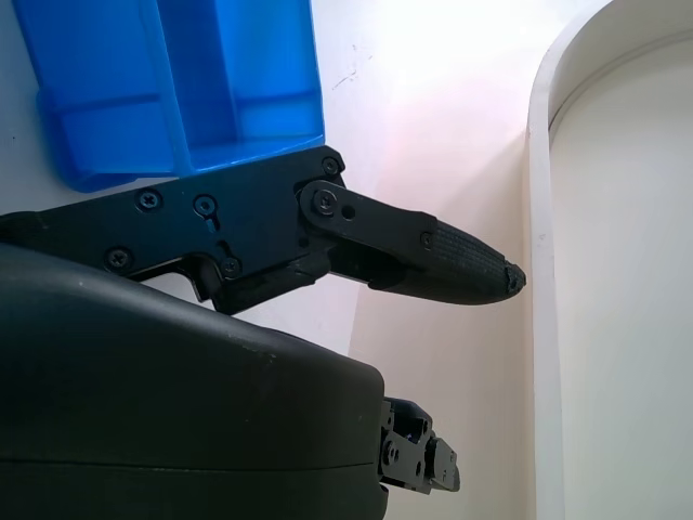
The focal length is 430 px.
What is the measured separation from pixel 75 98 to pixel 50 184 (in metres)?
0.041

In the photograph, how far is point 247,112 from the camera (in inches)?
12.02

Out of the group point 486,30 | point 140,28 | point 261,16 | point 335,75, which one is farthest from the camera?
point 486,30

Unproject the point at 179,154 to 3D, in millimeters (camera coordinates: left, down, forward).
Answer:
(70, -43, 169)

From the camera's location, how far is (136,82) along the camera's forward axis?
0.163m

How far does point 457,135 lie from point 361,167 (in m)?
0.160

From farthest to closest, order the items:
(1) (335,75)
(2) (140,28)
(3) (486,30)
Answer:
(3) (486,30), (1) (335,75), (2) (140,28)

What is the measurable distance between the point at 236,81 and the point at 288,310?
209 mm

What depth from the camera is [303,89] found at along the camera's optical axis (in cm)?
29.4

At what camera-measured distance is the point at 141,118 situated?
16.8 centimetres

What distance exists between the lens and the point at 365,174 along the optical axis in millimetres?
574

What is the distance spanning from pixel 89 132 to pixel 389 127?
1.686 ft

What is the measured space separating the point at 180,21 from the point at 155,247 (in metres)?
0.257

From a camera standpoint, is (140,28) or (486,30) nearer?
(140,28)

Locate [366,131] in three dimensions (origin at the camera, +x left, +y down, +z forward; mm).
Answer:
(-15, -173, 567)

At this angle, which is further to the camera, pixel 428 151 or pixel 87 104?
pixel 428 151

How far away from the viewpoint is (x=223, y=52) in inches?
11.58

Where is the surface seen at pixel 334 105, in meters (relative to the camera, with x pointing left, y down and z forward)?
(0.024, -0.174, 0.477)

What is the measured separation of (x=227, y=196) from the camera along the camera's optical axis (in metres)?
0.080

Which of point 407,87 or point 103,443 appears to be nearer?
point 103,443

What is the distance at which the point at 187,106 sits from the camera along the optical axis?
277mm

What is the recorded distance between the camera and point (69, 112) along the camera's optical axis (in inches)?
7.09

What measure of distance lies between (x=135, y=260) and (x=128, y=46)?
0.420ft
